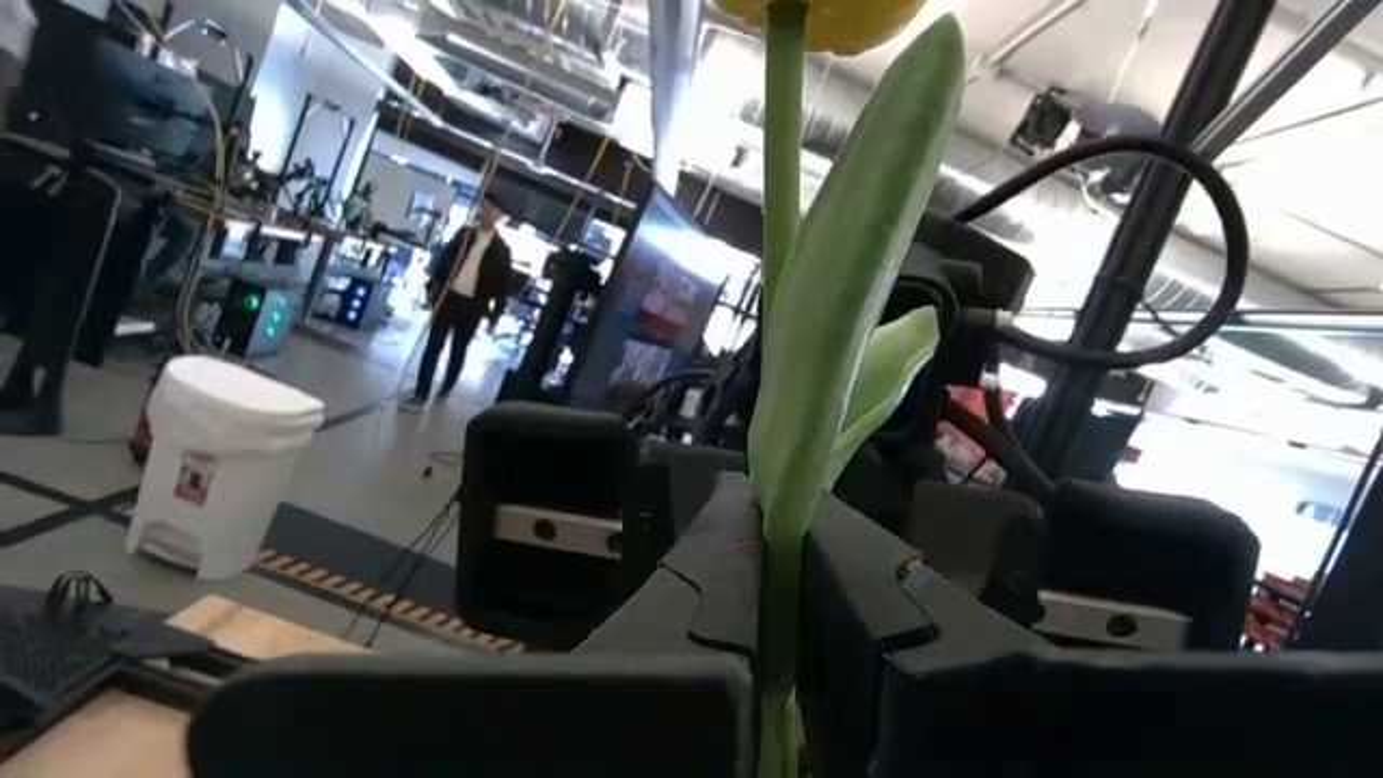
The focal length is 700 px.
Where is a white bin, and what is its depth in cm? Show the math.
Location: (232, 422)
Endpoints: (175, 562), (251, 372)
Apparent size = sqrt((251 - 175)**2 + (562 - 372)**2) = 205 px
Physical size ~ 66.1 cm
Depth = focal length * physical size / apparent size = 700 * 66.1 / 205 = 225.7 cm
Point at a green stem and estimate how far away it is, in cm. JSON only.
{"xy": [785, 57], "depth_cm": 10.6}
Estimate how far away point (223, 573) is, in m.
2.301
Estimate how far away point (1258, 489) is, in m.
3.903
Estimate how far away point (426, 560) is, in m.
2.896
